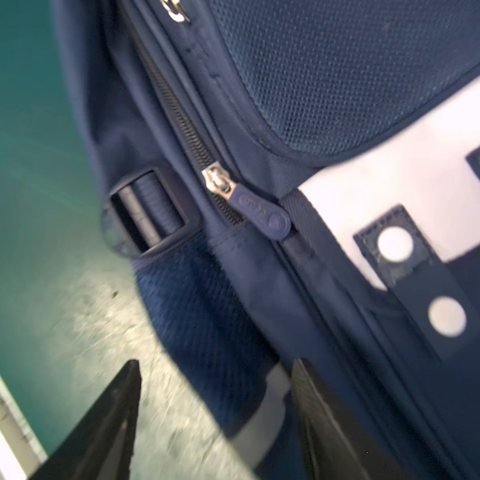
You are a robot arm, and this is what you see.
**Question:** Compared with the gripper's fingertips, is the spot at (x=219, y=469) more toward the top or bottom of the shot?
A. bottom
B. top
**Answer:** A

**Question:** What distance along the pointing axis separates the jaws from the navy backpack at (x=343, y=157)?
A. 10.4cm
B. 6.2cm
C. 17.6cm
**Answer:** B

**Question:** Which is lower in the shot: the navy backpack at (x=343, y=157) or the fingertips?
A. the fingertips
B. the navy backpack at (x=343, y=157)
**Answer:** A

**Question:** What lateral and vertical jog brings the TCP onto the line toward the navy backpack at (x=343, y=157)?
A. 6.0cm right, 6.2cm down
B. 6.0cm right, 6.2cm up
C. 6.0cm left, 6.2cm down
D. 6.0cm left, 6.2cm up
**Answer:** B

